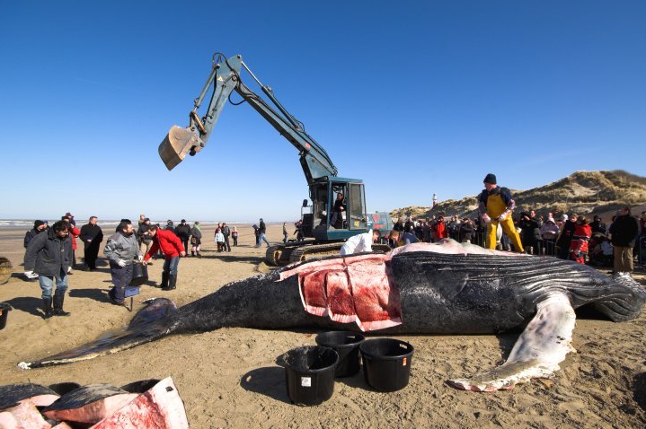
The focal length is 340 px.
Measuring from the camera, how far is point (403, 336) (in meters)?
5.44

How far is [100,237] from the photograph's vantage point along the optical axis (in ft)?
43.6

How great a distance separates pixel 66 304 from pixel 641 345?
10.8m

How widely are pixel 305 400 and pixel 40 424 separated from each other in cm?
209

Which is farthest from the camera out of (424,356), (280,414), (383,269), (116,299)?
(116,299)

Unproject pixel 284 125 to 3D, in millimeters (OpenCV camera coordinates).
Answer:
(-1551, -3616, 13935)

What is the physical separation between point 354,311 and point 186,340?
108 inches

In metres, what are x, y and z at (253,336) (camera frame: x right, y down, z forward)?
(-1.11, 1.96, 5.54)

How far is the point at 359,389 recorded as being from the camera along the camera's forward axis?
3731mm

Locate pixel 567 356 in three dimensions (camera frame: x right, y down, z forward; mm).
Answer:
(3034, 1769, 4117)

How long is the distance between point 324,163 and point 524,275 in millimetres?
10802

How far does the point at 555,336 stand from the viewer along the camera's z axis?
421cm

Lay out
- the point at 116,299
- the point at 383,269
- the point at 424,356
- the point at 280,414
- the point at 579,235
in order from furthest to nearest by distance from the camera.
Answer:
1. the point at 579,235
2. the point at 116,299
3. the point at 383,269
4. the point at 424,356
5. the point at 280,414

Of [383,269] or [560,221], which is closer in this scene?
[383,269]

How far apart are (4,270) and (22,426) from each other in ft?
36.6

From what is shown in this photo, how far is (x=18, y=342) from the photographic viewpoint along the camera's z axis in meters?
5.98

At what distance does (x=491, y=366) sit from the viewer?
408 cm

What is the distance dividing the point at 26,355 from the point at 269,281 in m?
3.92

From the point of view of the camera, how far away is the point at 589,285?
526 cm

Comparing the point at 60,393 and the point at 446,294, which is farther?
the point at 446,294

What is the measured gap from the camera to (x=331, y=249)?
40.7 ft

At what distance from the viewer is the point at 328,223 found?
42.0ft

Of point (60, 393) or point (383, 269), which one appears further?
point (383, 269)
